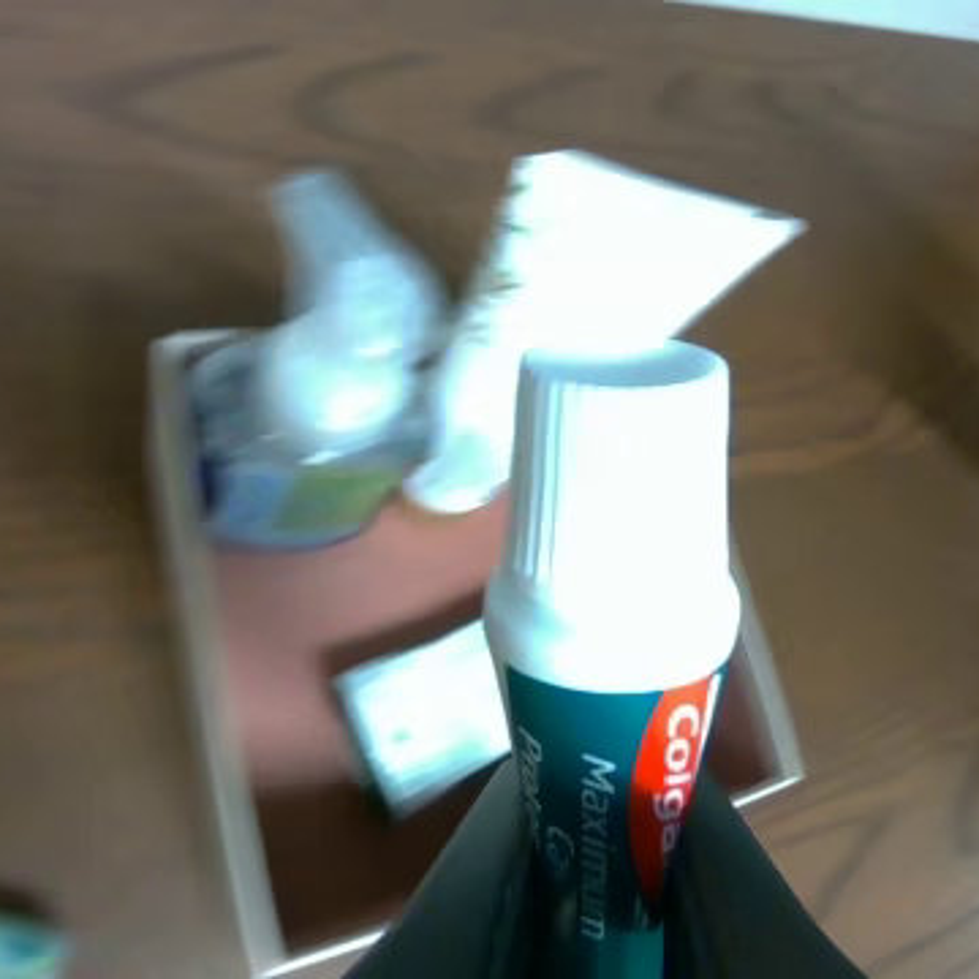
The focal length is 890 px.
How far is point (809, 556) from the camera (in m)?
0.488
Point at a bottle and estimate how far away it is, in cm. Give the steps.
Position in the image: (610, 594)
Edge pixels: (496, 659), (727, 659)
Span in the image = 727 − 496 = 231 px
Physical span ≈ 1.8 cm
Distance from the camera = focal length × physical span / span in the image = 890 × 1.8 / 231 = 6.9 cm
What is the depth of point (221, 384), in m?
0.271
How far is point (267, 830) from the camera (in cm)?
32.1
